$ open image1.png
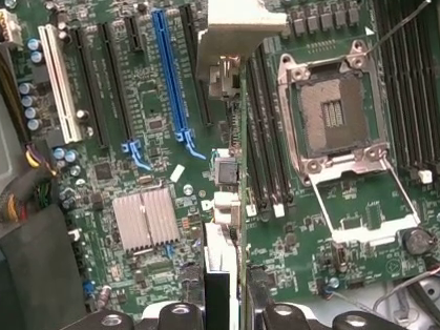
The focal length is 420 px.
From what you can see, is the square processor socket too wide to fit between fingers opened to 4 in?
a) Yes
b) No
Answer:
b) No
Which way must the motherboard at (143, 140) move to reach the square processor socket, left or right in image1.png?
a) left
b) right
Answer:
b) right
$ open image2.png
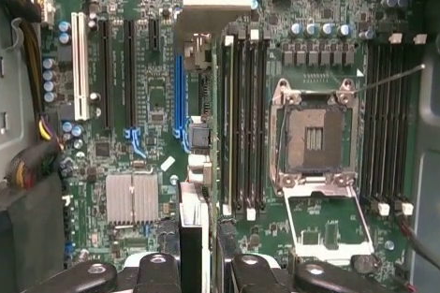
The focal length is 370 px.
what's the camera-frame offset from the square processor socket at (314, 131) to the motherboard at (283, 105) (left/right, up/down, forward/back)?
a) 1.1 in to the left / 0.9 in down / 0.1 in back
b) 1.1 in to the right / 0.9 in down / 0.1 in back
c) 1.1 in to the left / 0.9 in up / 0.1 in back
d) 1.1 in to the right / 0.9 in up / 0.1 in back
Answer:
c) 1.1 in to the left / 0.9 in up / 0.1 in back
